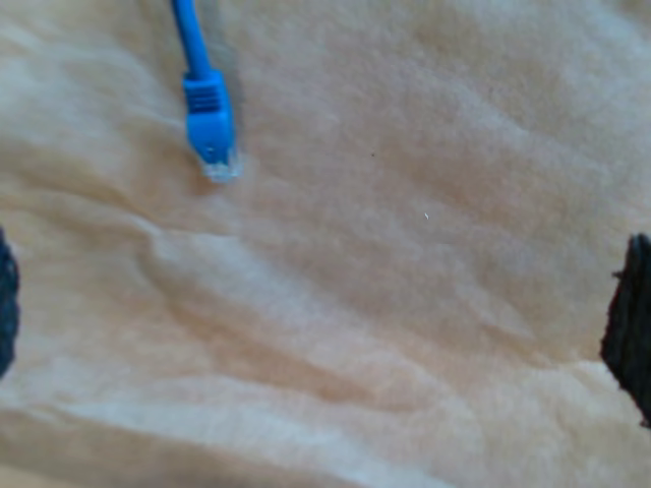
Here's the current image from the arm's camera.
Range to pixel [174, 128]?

21.7 cm, roughly.

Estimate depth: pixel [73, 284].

The camera is 22.7 cm from pixel [73, 284].

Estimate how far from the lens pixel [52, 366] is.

About 23.6 cm.

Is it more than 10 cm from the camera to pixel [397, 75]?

Yes.

